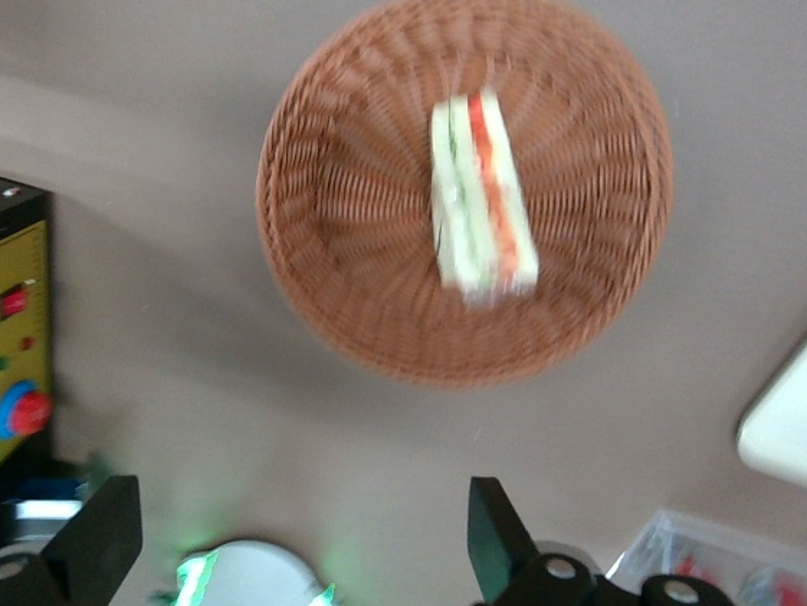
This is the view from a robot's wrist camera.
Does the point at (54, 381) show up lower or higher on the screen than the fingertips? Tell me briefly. The point at (54, 381) is higher in the picture.
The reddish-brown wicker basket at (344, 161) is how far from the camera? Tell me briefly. 0.442 meters from the camera.
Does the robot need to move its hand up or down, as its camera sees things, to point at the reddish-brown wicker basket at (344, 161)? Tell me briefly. Should be up.
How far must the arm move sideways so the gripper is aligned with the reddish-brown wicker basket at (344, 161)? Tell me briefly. Just about 0.009 meters right.
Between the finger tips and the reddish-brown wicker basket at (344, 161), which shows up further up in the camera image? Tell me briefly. In the camera image, the reddish-brown wicker basket at (344, 161) appears further up.
